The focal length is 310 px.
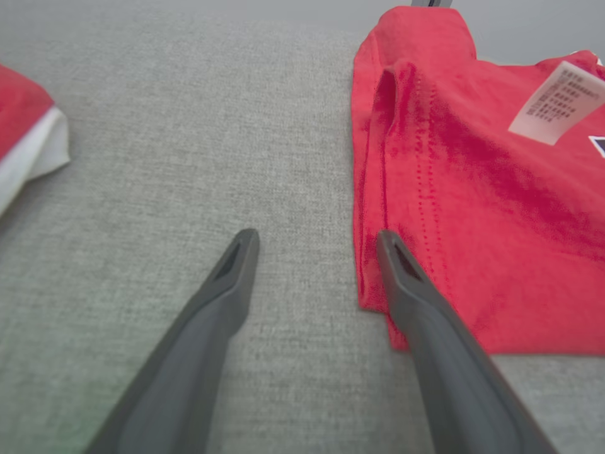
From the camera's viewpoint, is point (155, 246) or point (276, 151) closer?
point (155, 246)

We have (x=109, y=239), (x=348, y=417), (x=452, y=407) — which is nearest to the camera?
(x=452, y=407)

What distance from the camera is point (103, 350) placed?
81 millimetres

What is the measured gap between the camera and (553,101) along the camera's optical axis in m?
0.111

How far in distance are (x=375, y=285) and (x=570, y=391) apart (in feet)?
0.218

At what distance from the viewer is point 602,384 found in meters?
0.087

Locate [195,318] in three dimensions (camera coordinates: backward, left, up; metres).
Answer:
(-0.074, 0.024, -0.021)

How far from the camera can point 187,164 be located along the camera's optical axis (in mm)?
122

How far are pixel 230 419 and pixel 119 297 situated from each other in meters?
0.045

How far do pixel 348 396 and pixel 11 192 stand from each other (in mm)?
114

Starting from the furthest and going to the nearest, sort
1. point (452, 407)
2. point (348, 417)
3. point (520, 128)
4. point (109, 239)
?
point (520, 128)
point (109, 239)
point (348, 417)
point (452, 407)

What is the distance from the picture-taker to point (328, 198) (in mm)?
119

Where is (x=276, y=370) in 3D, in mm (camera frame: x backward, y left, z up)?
(-82, 6, -37)

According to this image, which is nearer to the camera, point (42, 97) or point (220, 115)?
point (42, 97)

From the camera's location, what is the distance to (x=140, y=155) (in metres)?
0.122

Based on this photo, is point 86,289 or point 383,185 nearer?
point 86,289

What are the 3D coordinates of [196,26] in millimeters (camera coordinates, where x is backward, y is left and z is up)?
(-216, 74, 141)

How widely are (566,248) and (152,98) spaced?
0.601 ft

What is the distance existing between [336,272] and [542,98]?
4.25 inches

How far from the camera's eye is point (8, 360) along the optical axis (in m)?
0.078

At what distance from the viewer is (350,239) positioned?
0.108 metres

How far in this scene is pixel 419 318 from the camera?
0.071 metres
